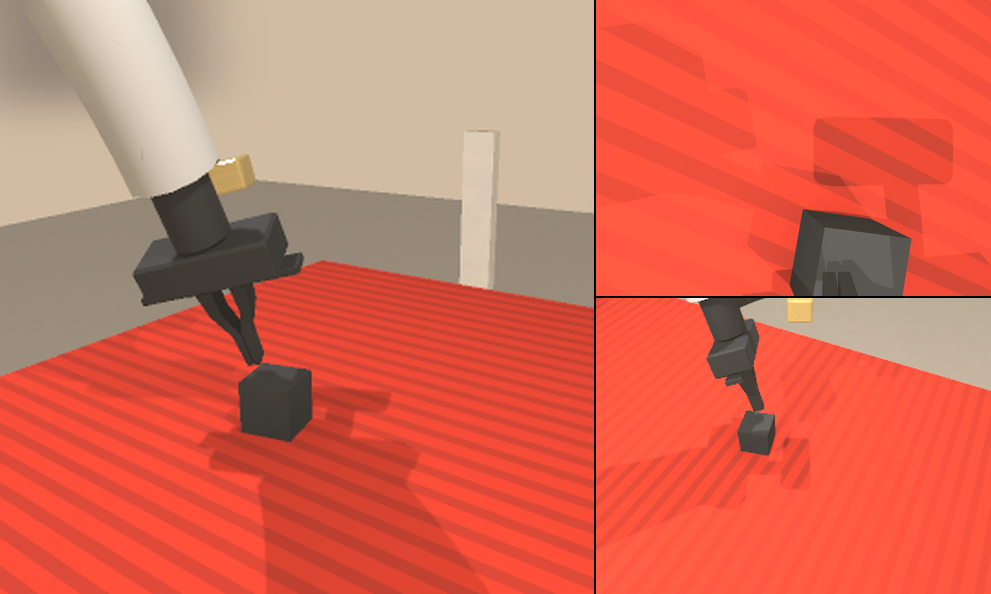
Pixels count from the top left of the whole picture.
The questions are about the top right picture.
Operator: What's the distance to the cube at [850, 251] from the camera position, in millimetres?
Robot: 126
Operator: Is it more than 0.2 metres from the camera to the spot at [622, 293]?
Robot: no
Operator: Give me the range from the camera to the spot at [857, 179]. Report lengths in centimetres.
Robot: 16.9
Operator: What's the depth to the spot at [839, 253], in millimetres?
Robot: 126
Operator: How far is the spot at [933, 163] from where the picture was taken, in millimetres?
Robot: 178
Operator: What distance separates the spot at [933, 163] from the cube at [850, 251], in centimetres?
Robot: 8.5
